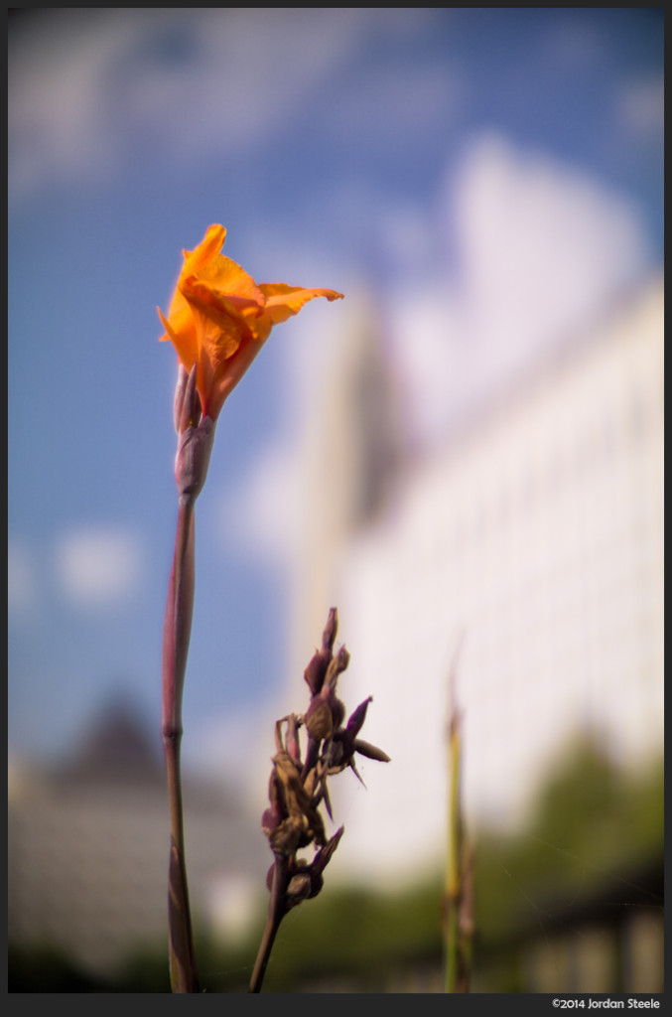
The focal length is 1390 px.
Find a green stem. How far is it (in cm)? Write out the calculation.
Position in the image: (174, 743)
Edge pixels: (178, 990), (182, 499)
Size in the image = √((182 − 178)² + (990 − 499)²) = 491 px
True size ≈ 24.6 cm
Distance = focal length × true size / size in the image = 1390 × 24.6 / 491 = 69.6 cm
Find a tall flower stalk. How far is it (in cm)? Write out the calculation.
Position in the image: (201, 390)
Edge pixels: (171, 982), (219, 225)
Size in the image = √((219 − 171)² + (982 − 225)²) = 759 px
True size ≈ 41.0 cm
Distance = focal length × true size / size in the image = 1390 × 41.0 / 759 = 75.1 cm
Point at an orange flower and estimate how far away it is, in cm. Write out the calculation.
Position in the image: (223, 318)
Edge pixels: (203, 415), (223, 227)
Size in the image = √((223 − 203)² + (415 − 227)²) = 189 px
True size ≈ 10.2 cm
Distance = focal length × true size / size in the image = 1390 × 10.2 / 189 = 75.0 cm
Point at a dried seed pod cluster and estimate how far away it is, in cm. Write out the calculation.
Position in the image: (310, 776)
Edge pixels: (286, 910), (335, 608)
Size in the image = √((335 − 286)² + (910 − 608)²) = 306 px
True size ≈ 14.8 cm
Distance = focal length × true size / size in the image = 1390 × 14.8 / 306 = 67.2 cm
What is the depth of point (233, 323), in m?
0.751
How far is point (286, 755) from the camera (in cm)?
67.7
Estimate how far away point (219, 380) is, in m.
0.769
